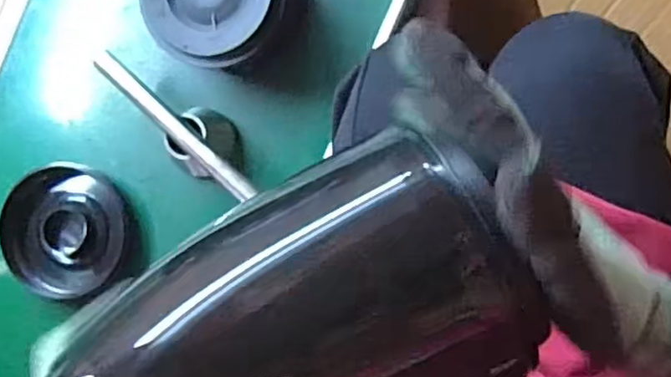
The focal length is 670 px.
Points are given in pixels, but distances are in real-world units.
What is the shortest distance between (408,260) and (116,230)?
1.278 feet

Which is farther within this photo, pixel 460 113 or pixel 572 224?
pixel 460 113

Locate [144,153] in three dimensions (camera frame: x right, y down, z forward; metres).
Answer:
(-0.178, -0.032, 0.621)

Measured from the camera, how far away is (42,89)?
638 millimetres

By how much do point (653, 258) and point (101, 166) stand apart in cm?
47.7

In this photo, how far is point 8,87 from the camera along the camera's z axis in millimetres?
637

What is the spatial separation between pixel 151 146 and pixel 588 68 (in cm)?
38.1

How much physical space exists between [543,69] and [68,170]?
431 mm

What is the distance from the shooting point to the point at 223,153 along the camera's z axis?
572mm

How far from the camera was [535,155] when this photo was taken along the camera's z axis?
0.229 meters

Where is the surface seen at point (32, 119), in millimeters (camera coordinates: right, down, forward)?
(-291, -65, 638)

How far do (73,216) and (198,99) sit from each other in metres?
0.159

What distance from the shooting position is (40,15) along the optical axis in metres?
0.634

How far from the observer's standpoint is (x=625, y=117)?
0.465 metres

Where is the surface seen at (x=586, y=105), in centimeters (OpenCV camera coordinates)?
(17.3, -5.7, 47.0)

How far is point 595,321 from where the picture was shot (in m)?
0.266

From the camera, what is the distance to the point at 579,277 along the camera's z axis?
0.828 ft

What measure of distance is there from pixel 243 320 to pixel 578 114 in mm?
292

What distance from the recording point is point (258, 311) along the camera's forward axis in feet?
0.986
